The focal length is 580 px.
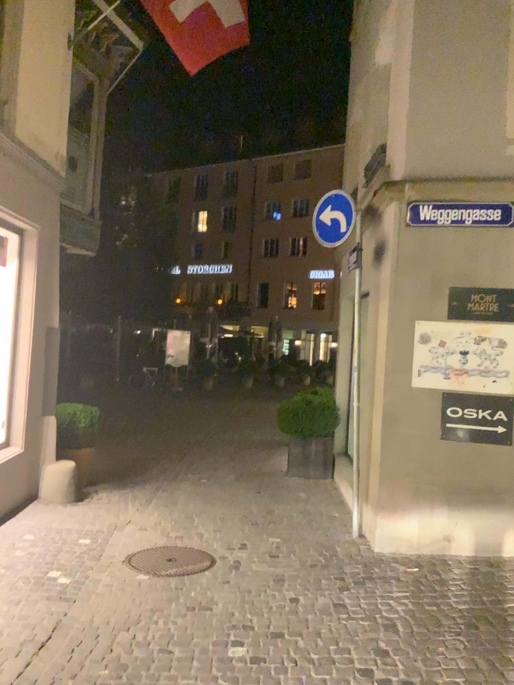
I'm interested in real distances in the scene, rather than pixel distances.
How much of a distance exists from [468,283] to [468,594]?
236cm

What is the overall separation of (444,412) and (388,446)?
0.55 meters

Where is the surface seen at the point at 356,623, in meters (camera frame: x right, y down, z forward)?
(0.60, 1.74, 3.46)

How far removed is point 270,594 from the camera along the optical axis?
387cm

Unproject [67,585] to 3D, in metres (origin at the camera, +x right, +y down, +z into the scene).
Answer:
(-1.28, 1.70, 3.91)

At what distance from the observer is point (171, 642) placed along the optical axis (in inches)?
126

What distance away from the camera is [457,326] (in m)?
4.78

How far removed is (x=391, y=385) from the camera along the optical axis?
492 centimetres

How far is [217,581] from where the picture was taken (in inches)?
160

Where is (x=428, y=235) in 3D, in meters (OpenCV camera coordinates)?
(1.47, -0.85, 4.91)

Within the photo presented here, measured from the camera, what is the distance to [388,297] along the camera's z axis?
4.96m

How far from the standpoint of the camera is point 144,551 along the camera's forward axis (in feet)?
15.1

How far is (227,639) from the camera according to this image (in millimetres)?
3250

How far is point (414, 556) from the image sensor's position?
15.2 feet

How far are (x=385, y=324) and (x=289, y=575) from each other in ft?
7.14

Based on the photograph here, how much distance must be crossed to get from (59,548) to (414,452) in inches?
120
